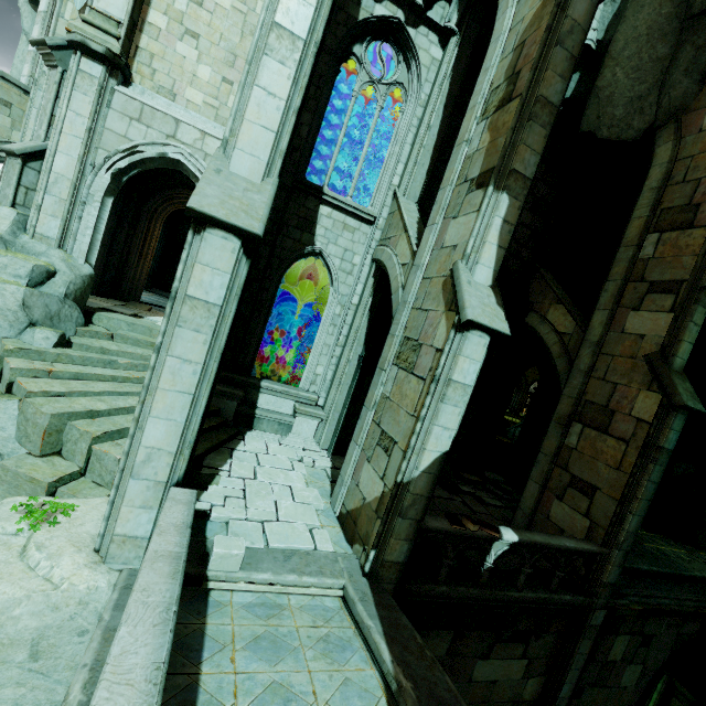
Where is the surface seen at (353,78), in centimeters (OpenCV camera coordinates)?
(2, -854, 1099)

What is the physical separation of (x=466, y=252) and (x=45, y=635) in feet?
26.4

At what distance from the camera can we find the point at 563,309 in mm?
11188

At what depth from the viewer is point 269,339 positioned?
19031mm

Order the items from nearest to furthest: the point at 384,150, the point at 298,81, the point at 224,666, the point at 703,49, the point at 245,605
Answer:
the point at 224,666 → the point at 298,81 → the point at 245,605 → the point at 703,49 → the point at 384,150

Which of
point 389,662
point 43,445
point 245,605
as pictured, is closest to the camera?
point 389,662

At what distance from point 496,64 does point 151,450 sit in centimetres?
963

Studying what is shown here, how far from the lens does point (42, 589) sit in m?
4.25

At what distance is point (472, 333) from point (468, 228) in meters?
2.11

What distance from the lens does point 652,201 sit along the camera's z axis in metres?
9.46

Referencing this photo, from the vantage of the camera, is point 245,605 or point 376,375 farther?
point 376,375

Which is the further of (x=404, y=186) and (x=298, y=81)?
(x=404, y=186)

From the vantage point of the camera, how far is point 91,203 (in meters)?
8.74

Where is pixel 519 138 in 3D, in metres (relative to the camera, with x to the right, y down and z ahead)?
(2.87, -3.71, 6.11)

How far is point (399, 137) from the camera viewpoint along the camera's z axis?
438 inches

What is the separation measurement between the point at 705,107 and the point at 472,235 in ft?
27.8

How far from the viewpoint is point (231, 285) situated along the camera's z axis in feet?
15.5

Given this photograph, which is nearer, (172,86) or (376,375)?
(376,375)

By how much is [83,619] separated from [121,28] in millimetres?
11703

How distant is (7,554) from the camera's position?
4531 millimetres

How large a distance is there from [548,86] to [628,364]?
6692 millimetres

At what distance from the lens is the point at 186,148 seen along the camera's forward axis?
9.05 m

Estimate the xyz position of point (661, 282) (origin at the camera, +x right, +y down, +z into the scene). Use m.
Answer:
(7.64, -1.74, 8.75)
